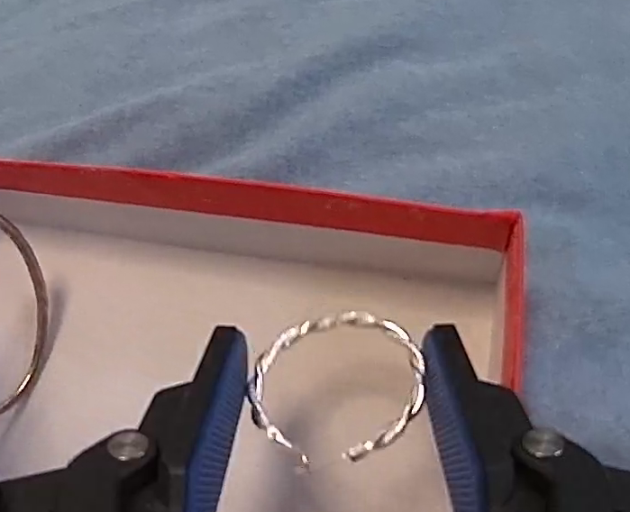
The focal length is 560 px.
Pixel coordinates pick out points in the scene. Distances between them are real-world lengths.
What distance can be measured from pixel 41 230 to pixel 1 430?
7.8cm

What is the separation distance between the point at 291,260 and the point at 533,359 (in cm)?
7.9

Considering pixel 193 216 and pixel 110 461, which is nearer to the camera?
pixel 110 461

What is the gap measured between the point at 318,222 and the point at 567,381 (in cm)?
8.5

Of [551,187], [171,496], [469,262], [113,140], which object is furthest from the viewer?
[113,140]

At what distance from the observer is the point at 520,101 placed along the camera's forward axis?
7.89 inches

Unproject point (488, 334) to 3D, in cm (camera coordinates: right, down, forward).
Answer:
(5.0, 2.4, 15.4)

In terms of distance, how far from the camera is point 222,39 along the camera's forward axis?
242mm

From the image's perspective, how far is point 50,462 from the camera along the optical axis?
15.5 centimetres

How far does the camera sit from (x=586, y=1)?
234 mm

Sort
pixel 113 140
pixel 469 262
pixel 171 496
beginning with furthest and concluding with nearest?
pixel 113 140 > pixel 469 262 > pixel 171 496

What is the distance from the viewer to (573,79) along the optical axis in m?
0.205

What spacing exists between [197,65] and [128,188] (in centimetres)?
9.4

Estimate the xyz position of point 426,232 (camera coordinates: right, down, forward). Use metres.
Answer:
(0.030, -0.006, 0.146)

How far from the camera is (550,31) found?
0.729 ft

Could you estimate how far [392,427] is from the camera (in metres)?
0.145

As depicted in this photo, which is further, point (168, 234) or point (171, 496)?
point (168, 234)

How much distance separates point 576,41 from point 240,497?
228 mm

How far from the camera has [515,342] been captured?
119 millimetres

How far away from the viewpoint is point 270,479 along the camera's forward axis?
146mm

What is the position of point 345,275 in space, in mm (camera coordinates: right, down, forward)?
(9, 6, 170)

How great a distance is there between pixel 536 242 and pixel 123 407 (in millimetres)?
141

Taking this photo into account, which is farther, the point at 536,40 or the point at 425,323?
the point at 536,40
